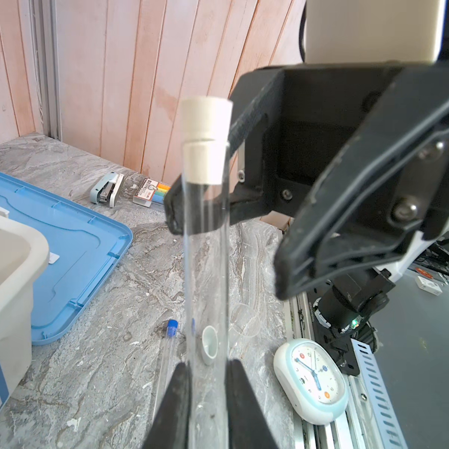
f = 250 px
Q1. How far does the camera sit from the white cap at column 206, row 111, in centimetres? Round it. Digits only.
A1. 7

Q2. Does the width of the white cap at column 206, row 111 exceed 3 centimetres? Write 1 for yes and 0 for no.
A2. 0

